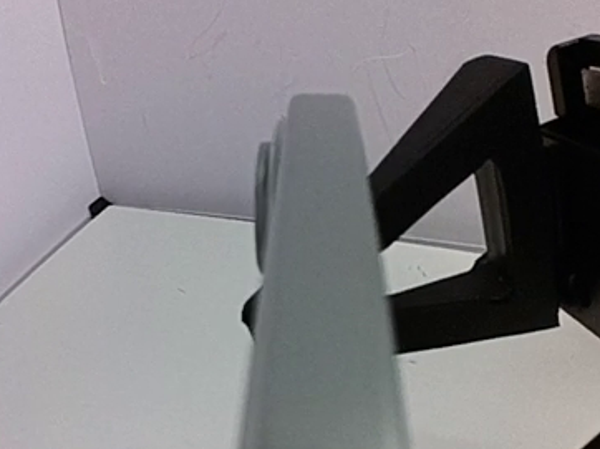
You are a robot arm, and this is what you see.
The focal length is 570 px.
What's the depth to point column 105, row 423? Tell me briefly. Roughly 38.2 centimetres.
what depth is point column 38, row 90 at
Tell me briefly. It's roughly 62.6 centimetres from the lens.
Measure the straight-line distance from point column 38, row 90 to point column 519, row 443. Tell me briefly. approx 62.9 centimetres
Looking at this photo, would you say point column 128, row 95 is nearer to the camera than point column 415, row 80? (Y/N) N
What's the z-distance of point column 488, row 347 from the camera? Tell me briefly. Maybe 42.2 centimetres.
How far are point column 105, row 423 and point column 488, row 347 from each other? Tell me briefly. Close to 30.1 centimetres.
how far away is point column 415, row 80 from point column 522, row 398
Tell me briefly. About 32.2 centimetres.
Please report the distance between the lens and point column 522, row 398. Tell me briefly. Maybe 37.3 centimetres.
